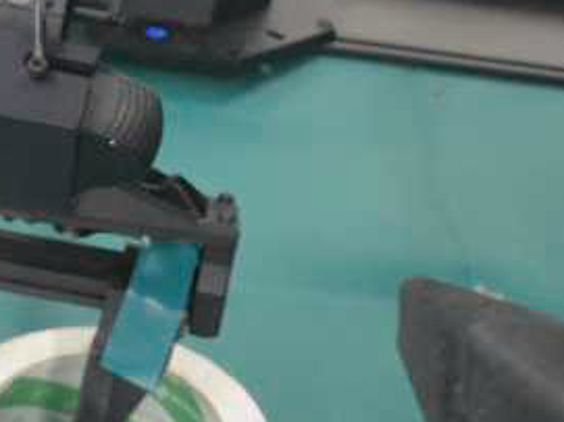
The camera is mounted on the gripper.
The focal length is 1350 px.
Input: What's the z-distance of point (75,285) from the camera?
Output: approximately 0.393 m
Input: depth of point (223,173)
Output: approximately 0.680 m
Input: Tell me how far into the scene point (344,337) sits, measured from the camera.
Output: approximately 0.573 m
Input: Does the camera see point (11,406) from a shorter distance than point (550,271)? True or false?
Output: true
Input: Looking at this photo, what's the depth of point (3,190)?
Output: approximately 0.342 m
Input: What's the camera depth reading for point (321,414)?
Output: approximately 0.527 m
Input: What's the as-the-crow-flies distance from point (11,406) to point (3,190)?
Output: approximately 0.112 m
